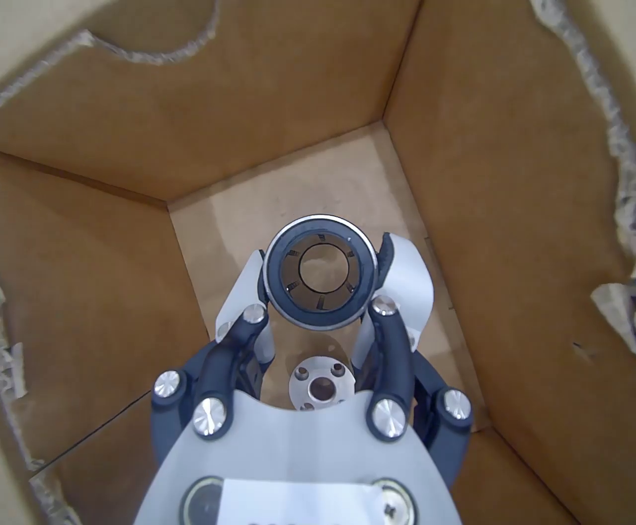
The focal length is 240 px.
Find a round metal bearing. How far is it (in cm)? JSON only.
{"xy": [332, 301], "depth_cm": 10.9}
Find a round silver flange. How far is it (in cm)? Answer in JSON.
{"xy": [321, 382], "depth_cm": 19.2}
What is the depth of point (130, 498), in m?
0.112
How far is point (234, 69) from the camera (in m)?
0.110
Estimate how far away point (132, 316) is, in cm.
15.5
